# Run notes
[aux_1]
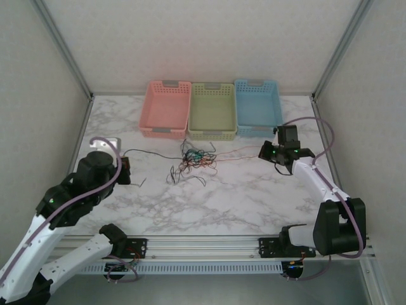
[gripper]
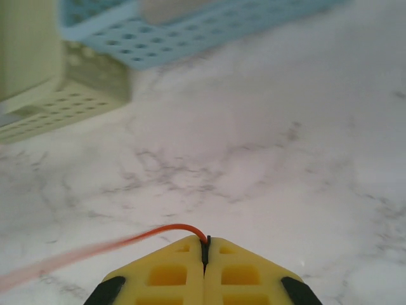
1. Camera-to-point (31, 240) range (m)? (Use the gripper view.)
Approx. 0.282 metres.
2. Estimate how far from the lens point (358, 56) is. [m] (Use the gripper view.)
Approx. 0.176 metres.
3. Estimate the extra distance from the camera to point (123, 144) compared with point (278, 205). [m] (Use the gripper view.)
Approx. 0.060 metres.
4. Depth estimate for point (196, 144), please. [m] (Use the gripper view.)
Approx. 0.217 metres.
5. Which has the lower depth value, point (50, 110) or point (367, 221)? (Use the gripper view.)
Point (367, 221).
